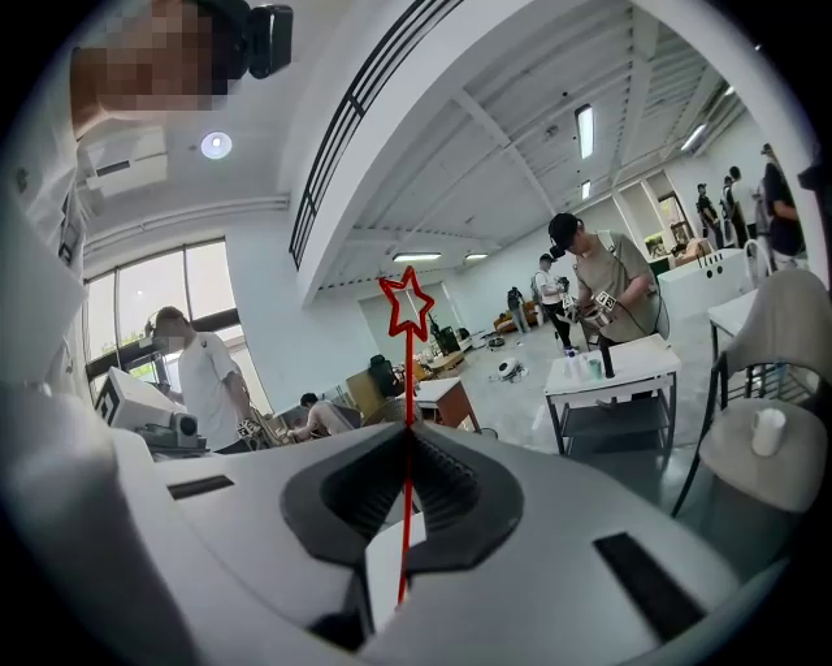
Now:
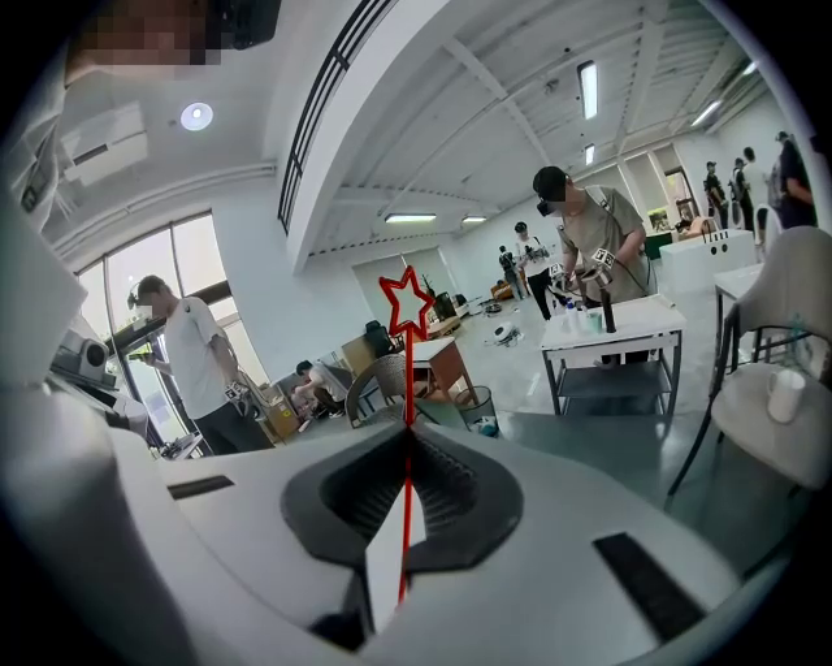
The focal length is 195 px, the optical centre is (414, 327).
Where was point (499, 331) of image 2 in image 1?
[503, 366]
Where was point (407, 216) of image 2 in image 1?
[414, 255]
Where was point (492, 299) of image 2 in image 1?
[494, 333]
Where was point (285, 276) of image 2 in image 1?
[294, 308]
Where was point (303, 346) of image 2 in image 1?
[308, 379]
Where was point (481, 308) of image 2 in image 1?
[484, 342]
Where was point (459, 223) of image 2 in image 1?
[462, 259]
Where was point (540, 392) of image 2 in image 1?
[544, 427]
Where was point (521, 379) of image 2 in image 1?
[526, 416]
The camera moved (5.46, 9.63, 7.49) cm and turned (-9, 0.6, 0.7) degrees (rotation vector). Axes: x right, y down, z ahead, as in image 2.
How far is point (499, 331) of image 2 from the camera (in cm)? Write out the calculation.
Match in image 1: (503, 366)
Lens distortion: small
Without the rotation = (503, 366) rotated by (9, -0.6, -0.7) degrees = (499, 334)
Shift in y = 334 − 331 = 3 px, too small to triangulate
Depth ≈ 318.8 cm
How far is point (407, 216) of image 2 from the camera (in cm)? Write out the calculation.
Match in image 1: (414, 255)
Lens distortion: too large to triangulate
Depth ≈ 306.9 cm
